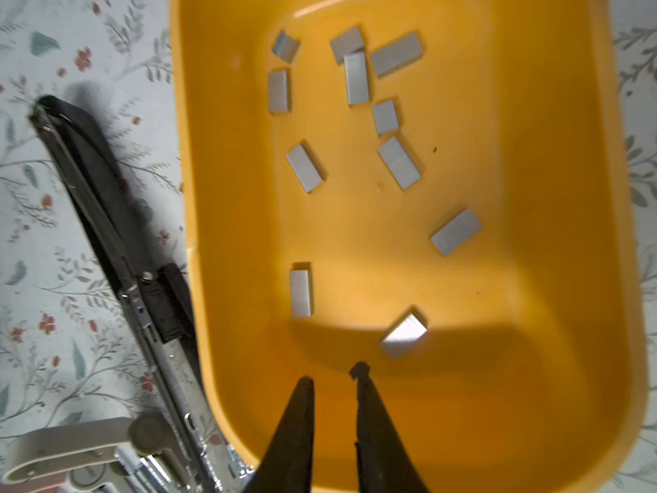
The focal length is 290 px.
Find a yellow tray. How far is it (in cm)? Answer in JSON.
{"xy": [515, 397], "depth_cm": 13.4}
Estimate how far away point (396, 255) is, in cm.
17.0
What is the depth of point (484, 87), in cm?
15.7
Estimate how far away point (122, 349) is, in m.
0.222
